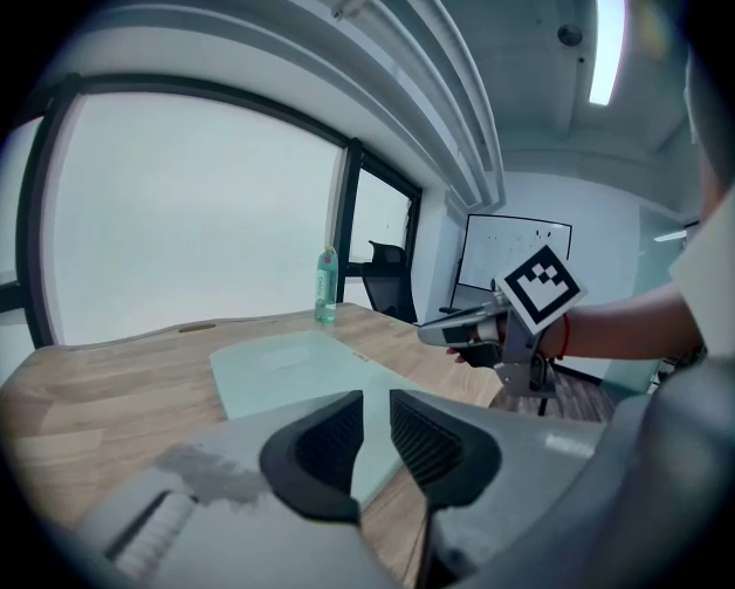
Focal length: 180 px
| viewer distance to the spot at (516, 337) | 0.13 meters |
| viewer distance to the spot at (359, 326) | 0.63 meters |
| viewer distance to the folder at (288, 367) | 0.26 meters |
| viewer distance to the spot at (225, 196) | 0.63 meters |
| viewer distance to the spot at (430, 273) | 1.62 meters |
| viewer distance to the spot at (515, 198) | 1.70 meters |
